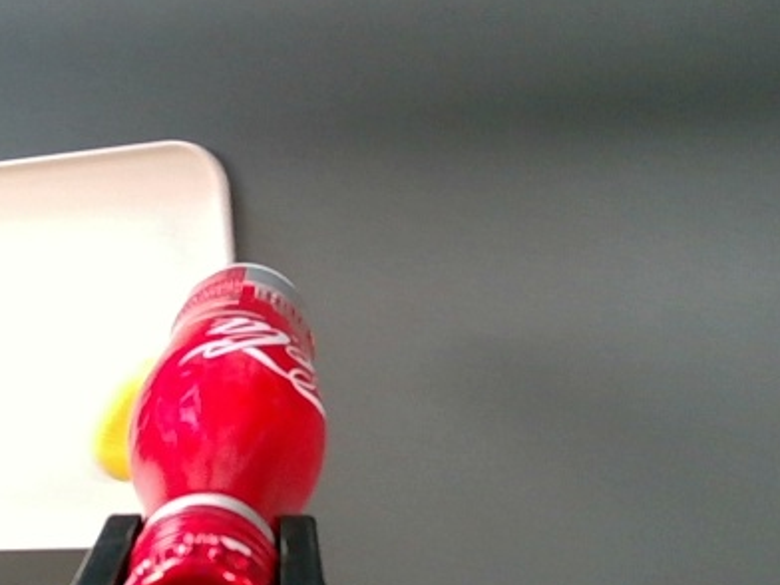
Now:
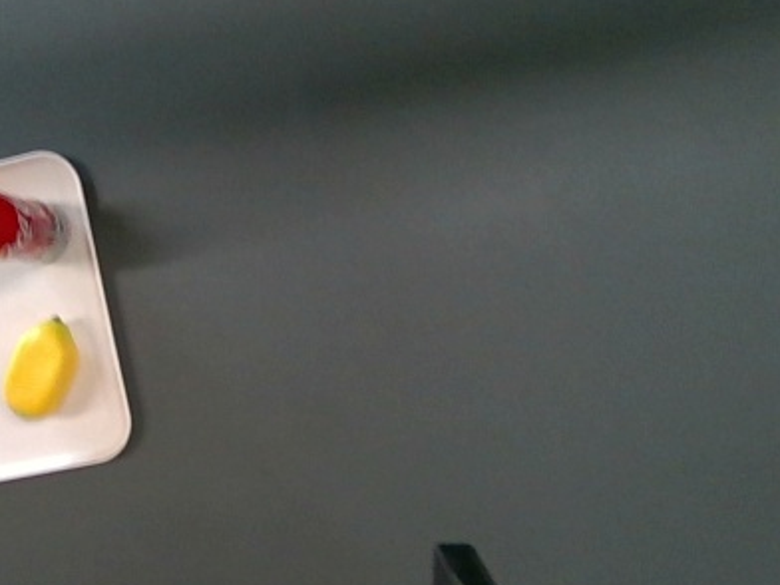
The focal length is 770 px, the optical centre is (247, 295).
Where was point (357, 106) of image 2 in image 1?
[599, 128]
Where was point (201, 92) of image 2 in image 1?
[393, 87]
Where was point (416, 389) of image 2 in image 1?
[634, 512]
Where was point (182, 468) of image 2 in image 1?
hidden
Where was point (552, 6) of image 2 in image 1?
out of view
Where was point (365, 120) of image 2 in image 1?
[607, 147]
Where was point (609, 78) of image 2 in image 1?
out of view
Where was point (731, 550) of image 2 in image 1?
out of view
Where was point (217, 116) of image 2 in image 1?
[410, 120]
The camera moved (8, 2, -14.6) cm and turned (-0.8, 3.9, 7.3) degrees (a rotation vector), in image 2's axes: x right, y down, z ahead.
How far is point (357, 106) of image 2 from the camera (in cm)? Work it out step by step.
Match in image 1: (599, 128)
Lens distortion: small
With the camera's turn undone = (599, 128) rotated by (0.8, -3.9, -7.3) degrees = (515, 82)
Parallax in x = 515 - 357 = 158 px
Pixels from centre = 515 - 247 = 268 px
Depth = (focal length · move right - pixels from centre · move ahead) / parallax = (770 · 8 - 268 · (-14.6)) / 158 = (6160 - (-3912.8)) / 158 = 10072.8 / 158 = 63.8 cm
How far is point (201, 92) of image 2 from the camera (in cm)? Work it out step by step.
Match in image 1: (393, 87)
Lens distortion: small
With the camera's turn undone = (393, 87) rotated by (0.8, -3.9, -7.3) degrees = (312, 64)
Parallax in x = 312 - 201 = 111 px
Pixels from centre = 312 - 247 = 65 px
Depth = (focal length · move right - pixels from centre · move ahead) / parallax = (770 · 8 - 65 · (-14.6)) / 111 = (6160 - (-949)) / 111 = 7109 / 111 = 64.0 cm
